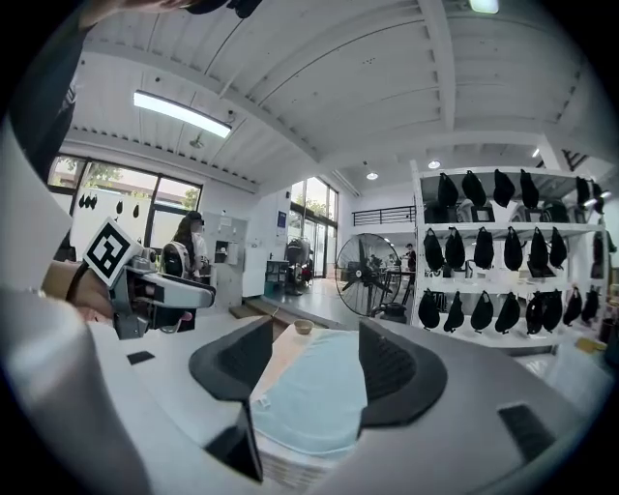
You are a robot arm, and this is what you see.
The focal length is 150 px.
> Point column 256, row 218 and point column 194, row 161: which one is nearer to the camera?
Point column 194, row 161.
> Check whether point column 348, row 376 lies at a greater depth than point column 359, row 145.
No.
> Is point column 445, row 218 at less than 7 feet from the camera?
Yes.
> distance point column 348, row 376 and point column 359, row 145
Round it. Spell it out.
Eight feet.
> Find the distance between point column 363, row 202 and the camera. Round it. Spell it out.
Twenty-four feet.
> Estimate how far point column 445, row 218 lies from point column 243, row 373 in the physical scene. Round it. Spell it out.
Five feet.
